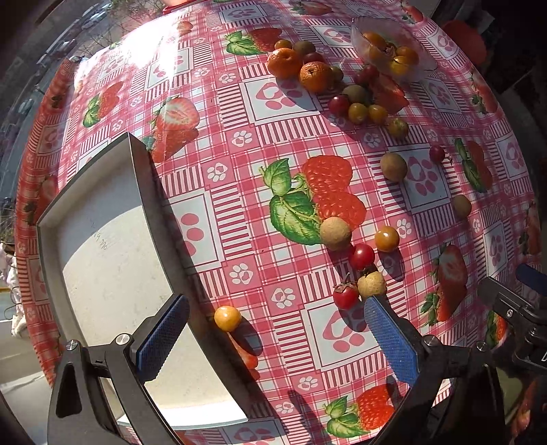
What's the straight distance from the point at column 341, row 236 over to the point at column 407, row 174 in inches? The vector from the point at column 341, row 236 to the point at column 407, row 174 has a length of 4.2 inches.
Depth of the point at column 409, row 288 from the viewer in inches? The z-distance from the camera to the point at column 409, row 288 is 6.6 inches.
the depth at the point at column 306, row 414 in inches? The point at column 306, row 414 has a depth from the camera of 6.2 inches.
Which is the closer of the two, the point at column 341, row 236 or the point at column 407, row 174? Weighing the point at column 341, row 236 against the point at column 407, row 174 for camera distance, the nearer is the point at column 341, row 236.
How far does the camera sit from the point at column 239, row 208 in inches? In this image, the depth of the point at column 239, row 208 is roughly 6.9 inches.
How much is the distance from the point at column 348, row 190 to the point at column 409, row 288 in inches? Measured in 3D, the distance from the point at column 348, row 190 to the point at column 409, row 288 is 4.4 inches.
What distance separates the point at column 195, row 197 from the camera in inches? From the look of it, the point at column 195, row 197 is 7.0 inches from the camera.
